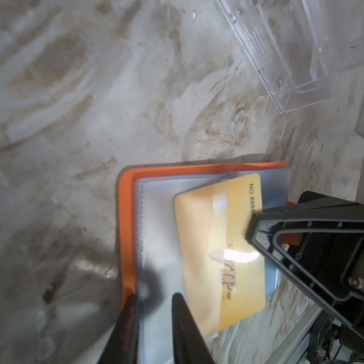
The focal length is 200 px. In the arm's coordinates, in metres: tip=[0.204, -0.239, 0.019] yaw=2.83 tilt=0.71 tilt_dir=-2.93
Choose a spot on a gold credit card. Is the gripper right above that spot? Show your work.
Gold credit card: at (214, 252)
Going straight down, the gripper lands at: (148, 305)
Offset right in the picture: about 0.040 m
Offset up in the picture: about 0.016 m
Picture right, in the arm's axes = (cos(yaw), sin(yaw)) = (cos(2.83), sin(2.83)) = (-0.952, 0.307)
Picture up, in the arm's axes = (-sin(yaw), cos(yaw)) = (-0.307, -0.952)
Move = offset right * picture right + offset up * picture up = 0.040 * (-0.952, 0.307) + 0.016 * (-0.307, -0.952) = (-0.043, -0.003) m
Goal = tip + move = (0.204, -0.239) + (-0.043, -0.003) = (0.161, -0.242) m
Distance to move = sqrt((-0.043)^2 + (-0.003)^2) = 0.043 m
Lined up (within 0.02 m)? 0.043 >= 0.02, so no
